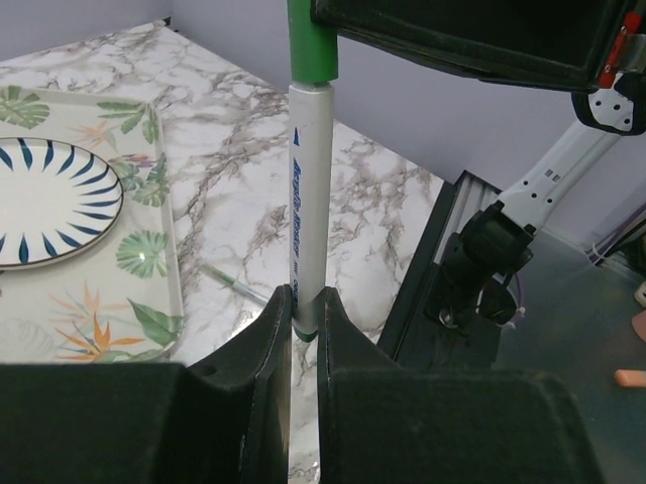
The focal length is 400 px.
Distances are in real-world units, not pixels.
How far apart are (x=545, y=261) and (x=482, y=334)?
0.261 metres

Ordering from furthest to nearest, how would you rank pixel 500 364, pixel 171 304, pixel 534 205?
pixel 500 364 > pixel 534 205 > pixel 171 304

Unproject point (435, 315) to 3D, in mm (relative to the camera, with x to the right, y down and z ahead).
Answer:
(151, 94, 544)

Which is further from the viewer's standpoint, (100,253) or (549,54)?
(100,253)

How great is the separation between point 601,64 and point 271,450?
129 mm

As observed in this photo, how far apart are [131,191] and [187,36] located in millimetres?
573

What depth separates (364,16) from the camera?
0.090 m

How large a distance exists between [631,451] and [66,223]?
2.462ft

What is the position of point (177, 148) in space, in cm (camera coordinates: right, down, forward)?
(-22.8, -15.1, 60.5)

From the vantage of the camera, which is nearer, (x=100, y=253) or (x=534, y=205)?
(x=100, y=253)

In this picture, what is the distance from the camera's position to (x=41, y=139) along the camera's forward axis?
0.494m

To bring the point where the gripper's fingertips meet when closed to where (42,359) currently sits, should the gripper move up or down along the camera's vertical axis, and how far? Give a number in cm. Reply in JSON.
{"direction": "down", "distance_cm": 8.5}

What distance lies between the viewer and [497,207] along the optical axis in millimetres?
495

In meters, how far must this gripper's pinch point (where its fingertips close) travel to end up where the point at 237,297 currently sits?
0.340

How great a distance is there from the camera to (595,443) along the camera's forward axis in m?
0.491

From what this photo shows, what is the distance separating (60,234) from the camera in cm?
43.1

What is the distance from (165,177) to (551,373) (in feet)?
1.965

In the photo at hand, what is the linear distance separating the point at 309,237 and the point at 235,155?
550 millimetres

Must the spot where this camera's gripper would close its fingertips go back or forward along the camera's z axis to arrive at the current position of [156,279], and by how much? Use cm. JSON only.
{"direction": "forward", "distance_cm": 29.8}

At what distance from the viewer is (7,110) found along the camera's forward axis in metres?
0.539

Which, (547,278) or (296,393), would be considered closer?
(296,393)

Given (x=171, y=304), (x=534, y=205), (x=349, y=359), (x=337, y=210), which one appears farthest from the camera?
(x=337, y=210)

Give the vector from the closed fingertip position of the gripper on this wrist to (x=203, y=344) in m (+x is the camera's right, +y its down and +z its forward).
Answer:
(-0.125, 0.086, 0.273)

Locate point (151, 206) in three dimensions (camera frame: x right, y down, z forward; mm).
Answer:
(-226, -53, 511)

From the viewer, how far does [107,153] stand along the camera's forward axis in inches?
21.43

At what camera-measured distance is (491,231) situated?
498mm

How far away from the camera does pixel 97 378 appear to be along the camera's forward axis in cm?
3.4
